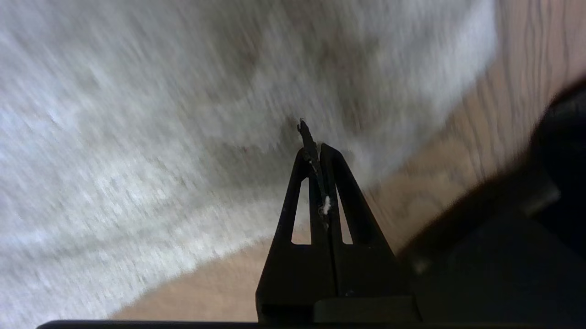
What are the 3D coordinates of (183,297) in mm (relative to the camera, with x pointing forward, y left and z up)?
(269, 100, -115)

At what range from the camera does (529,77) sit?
22.3cm

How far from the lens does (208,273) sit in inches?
9.81

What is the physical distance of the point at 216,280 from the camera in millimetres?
268

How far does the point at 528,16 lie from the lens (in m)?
0.187

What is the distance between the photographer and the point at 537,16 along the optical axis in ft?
0.620

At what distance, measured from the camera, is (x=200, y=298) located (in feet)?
0.933

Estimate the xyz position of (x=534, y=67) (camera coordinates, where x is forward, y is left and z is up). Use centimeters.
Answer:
(21.7, -17.7, 7.6)

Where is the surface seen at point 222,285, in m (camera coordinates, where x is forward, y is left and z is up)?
(0.279, 0.067, -0.108)

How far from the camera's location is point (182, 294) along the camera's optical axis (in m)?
0.264

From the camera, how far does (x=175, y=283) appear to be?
24.1cm

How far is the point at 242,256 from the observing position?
25.1 centimetres
